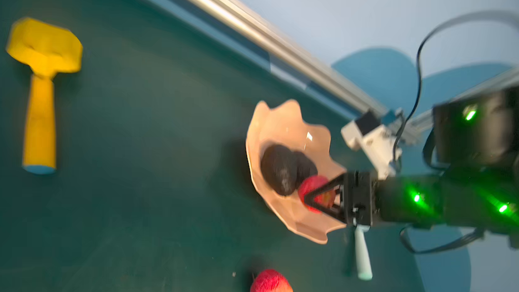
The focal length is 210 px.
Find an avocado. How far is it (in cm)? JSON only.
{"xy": [278, 161], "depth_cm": 34.4}
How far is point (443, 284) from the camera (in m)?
0.55
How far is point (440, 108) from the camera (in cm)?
19.3
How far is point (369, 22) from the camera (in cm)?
43.8
